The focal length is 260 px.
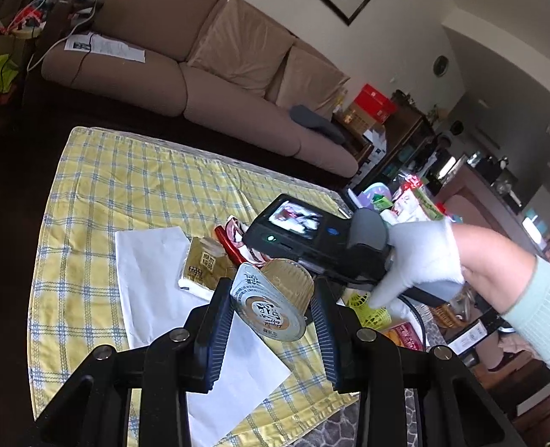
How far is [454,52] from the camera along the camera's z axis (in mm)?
2161

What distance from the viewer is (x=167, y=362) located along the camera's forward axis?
6.2 cm

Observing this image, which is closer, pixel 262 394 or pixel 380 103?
pixel 262 394

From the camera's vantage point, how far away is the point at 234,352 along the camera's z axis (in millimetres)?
268

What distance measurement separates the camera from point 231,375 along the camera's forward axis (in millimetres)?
244

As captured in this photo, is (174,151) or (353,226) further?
(174,151)

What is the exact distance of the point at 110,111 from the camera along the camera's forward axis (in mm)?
725

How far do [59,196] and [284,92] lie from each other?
1.559 meters

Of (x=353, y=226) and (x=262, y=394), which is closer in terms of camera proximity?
(x=353, y=226)

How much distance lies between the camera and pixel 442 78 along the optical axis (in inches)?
97.98

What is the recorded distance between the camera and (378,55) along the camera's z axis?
195.0cm

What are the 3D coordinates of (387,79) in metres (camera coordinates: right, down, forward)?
(1.165, -1.483, 2.220)

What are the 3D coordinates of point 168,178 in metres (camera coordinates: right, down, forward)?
(-0.182, -0.077, 0.418)

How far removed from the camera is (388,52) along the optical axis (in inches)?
77.08

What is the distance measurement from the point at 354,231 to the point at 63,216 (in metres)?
0.319

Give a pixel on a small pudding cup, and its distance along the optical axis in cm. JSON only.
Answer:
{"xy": [272, 303], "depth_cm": 10.7}

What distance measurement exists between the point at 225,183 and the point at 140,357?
0.463m

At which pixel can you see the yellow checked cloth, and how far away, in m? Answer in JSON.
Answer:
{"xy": [105, 185], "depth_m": 0.315}

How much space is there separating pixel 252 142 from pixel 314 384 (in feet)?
3.388
